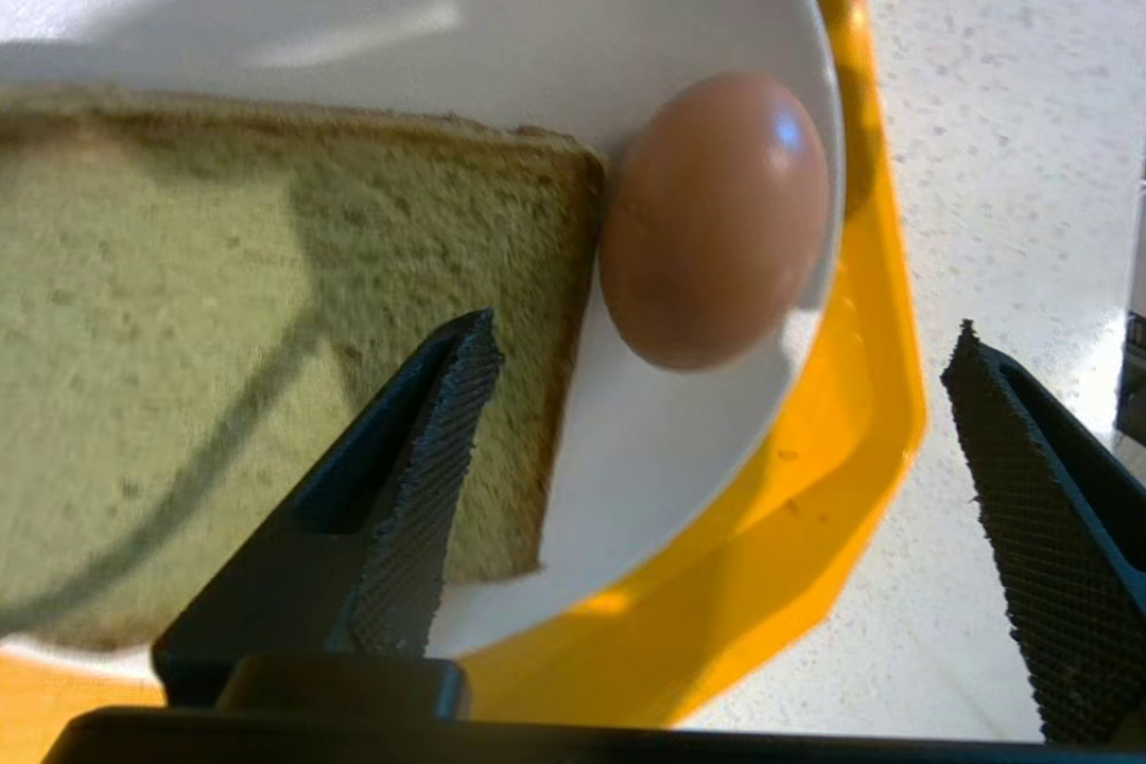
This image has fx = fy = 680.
Would the egg at pixel (714, 216) make it through a 1 inch-wide passage?
=> no
Depth reading at the egg at pixel (714, 216)? No need to be exact.
=> 5 inches
